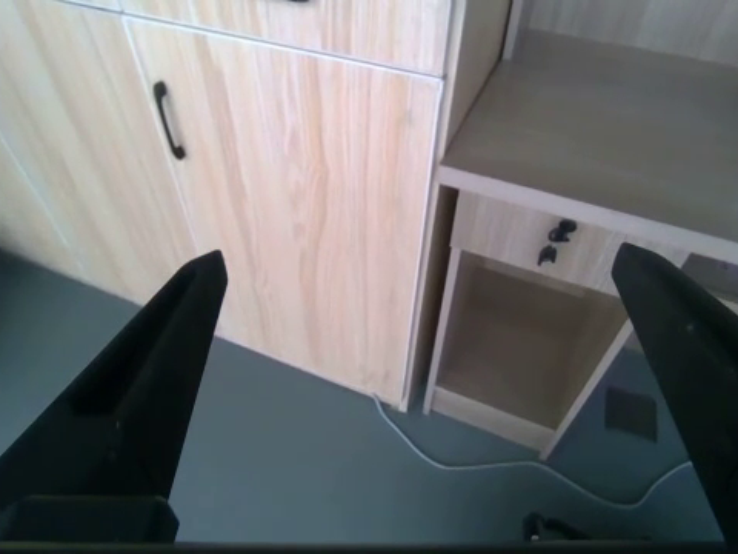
**Quick one: depth of pixel (617, 457), in centimeters?**
The depth is 105.1cm.

**For the cabinet doors located at (294, 183) and pixel (9, 226), which is farther from the camera?**
Pixel (9, 226), I'd say.

**Would you say pixel (66, 266) sits under 90cm away from the camera? (Y/N)**
N

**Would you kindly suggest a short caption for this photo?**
Gripper facing pale wooden office furniture

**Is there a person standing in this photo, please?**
No, nobody is visible.

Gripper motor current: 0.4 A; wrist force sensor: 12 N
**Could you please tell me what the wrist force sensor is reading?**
The wrist force sensor is reading 12 N.

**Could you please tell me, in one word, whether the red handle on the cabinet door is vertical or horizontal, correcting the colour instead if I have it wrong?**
Black

